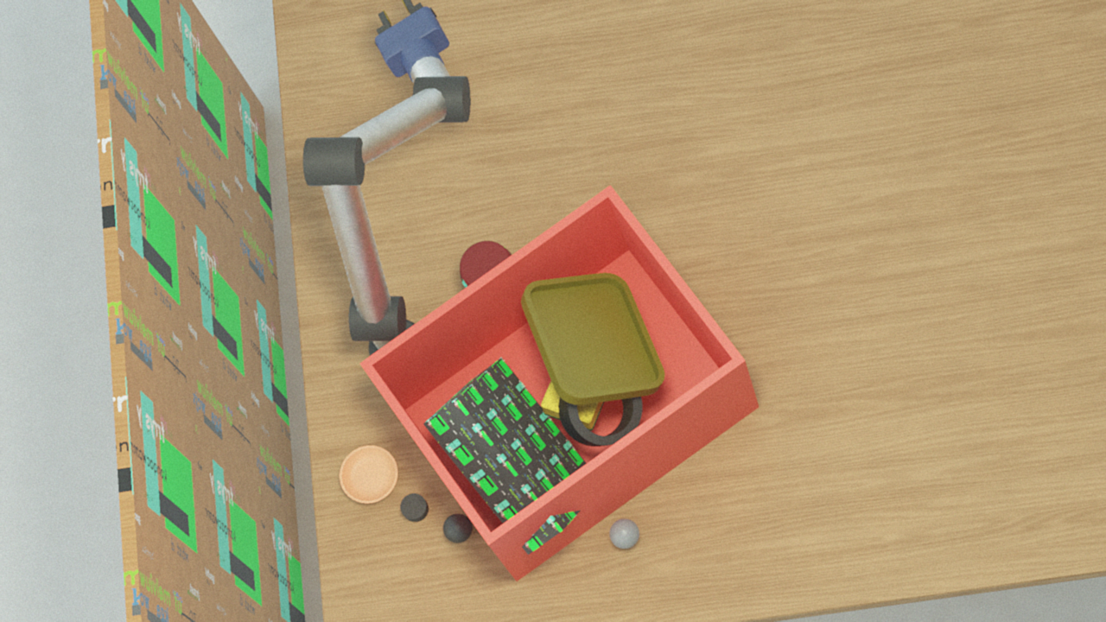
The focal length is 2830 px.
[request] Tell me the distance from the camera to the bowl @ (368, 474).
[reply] ~3.84 m
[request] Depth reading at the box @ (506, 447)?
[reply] ~3.64 m
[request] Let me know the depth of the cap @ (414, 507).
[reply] ~3.80 m
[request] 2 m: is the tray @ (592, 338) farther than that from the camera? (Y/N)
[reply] Y
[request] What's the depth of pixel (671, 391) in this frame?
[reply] ~3.81 m
